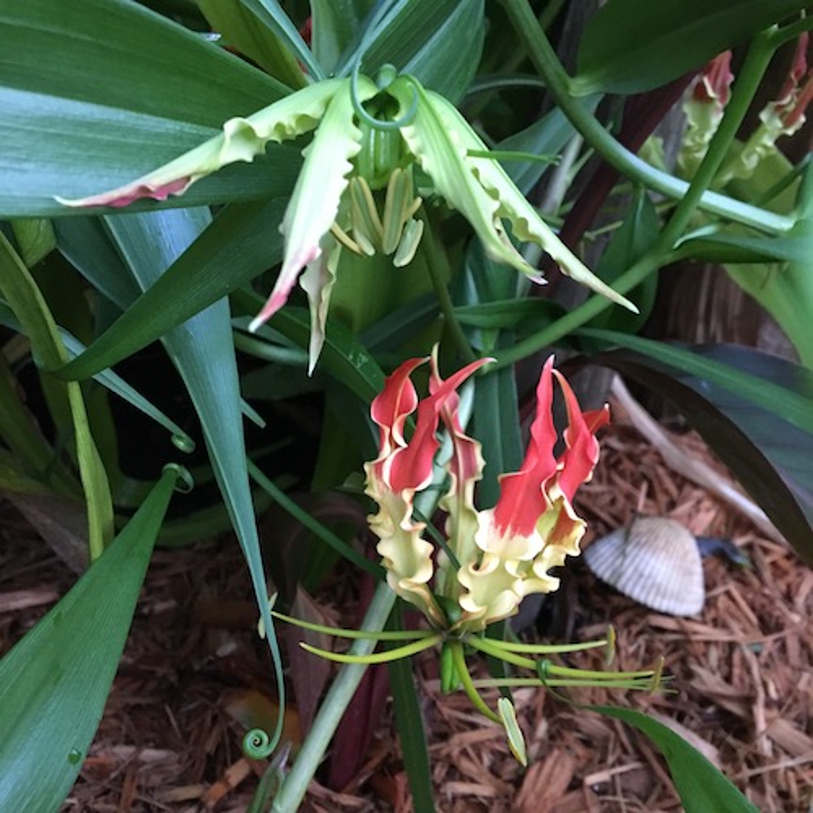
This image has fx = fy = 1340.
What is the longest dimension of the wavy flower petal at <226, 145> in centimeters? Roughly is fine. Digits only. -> 7
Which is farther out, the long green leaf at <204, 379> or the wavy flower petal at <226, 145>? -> long green leaf
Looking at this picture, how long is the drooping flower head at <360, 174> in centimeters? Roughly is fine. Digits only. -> 14
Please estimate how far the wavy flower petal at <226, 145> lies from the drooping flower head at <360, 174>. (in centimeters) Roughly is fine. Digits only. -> 4
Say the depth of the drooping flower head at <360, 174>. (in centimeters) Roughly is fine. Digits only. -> 33
